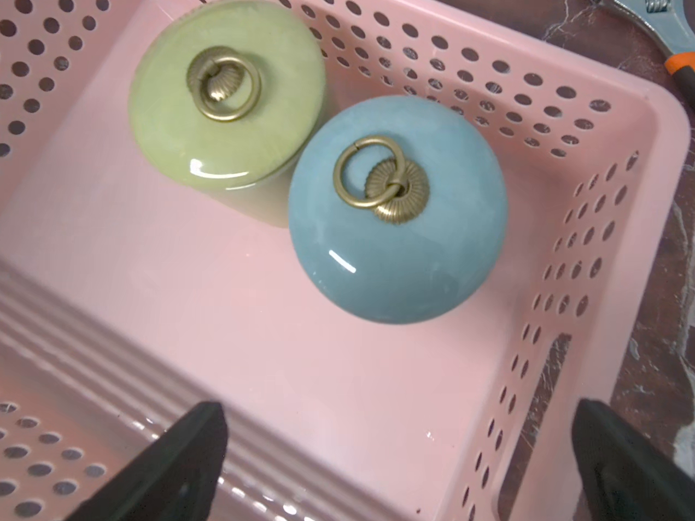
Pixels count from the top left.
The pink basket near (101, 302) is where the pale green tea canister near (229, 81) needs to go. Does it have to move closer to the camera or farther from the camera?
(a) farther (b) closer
a

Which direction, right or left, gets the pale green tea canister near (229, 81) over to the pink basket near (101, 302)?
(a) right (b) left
b

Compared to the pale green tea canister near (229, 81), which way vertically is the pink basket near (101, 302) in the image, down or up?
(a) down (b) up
a

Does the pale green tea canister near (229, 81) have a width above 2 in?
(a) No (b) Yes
b

